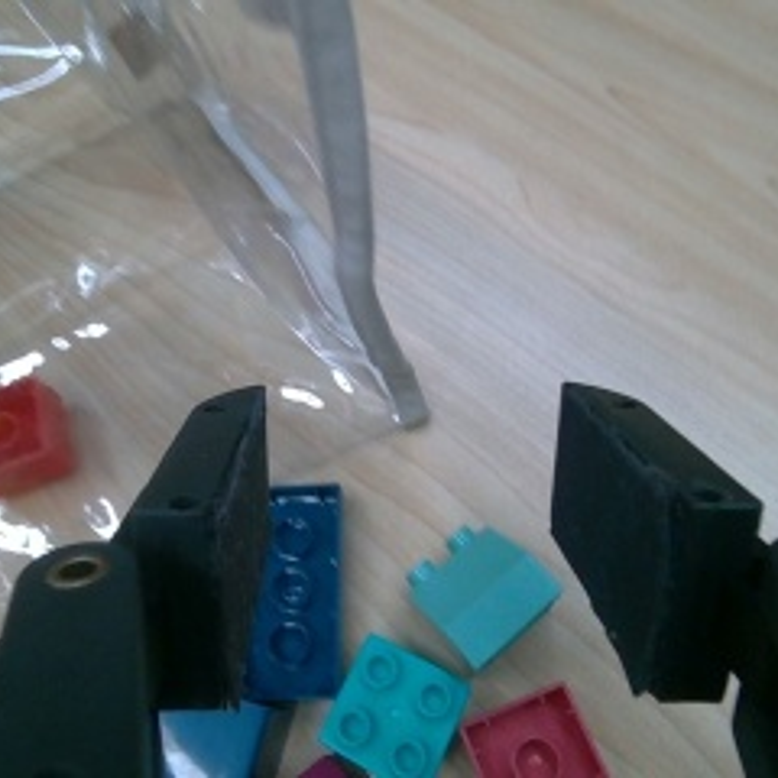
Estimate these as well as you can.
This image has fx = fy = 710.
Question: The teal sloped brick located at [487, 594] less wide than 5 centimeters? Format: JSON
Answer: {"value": true}

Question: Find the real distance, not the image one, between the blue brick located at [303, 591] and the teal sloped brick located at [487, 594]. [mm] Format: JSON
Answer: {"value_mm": 56}

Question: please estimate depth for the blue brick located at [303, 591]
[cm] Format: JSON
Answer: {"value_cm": 21.3}

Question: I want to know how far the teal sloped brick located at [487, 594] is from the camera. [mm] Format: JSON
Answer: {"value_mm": 192}

